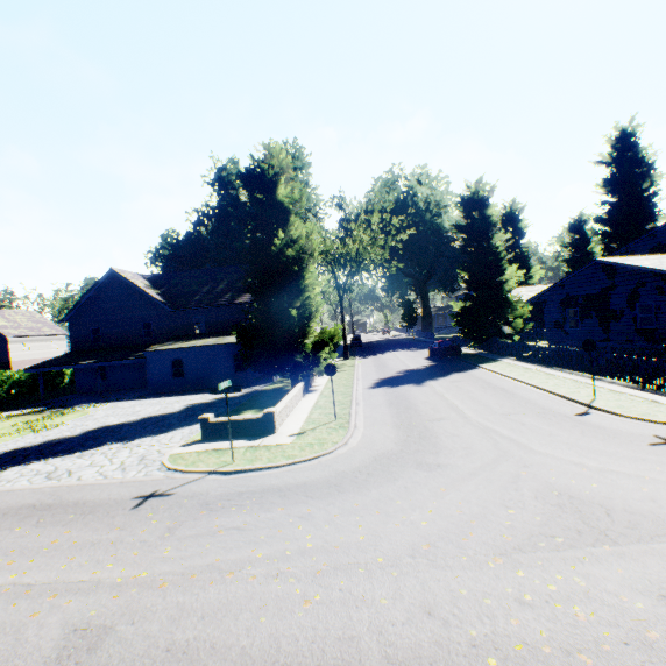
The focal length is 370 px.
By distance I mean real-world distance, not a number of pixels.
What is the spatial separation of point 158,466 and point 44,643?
22.8 feet

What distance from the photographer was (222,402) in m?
22.7

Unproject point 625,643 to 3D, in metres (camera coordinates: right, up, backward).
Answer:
(3.33, -3.53, -4.16)

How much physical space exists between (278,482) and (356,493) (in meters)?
2.24

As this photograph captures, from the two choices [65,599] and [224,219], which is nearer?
[65,599]

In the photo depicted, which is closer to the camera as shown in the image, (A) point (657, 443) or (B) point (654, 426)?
(A) point (657, 443)

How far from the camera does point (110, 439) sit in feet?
53.4

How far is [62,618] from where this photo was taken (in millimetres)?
5577

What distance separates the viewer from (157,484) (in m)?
10.4

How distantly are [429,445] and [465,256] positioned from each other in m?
56.3

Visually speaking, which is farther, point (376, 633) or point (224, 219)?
point (224, 219)

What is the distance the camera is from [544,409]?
14.0 metres

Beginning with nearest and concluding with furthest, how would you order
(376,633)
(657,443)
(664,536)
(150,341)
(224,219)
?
(376,633) → (664,536) → (657,443) → (150,341) → (224,219)

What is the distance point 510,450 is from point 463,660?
22.9ft

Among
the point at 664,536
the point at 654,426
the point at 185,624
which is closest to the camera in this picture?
the point at 185,624

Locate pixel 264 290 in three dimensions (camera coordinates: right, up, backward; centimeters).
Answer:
(-431, 269, -2368)

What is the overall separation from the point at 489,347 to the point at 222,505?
1209 inches

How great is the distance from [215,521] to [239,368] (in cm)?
2248

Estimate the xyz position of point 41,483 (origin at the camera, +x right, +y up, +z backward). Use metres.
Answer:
(-8.87, -4.59, -11.48)

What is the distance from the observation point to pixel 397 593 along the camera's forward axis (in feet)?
17.5

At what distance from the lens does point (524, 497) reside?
759 centimetres

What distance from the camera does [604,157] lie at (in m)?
47.3

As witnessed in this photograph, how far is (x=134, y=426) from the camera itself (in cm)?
1836
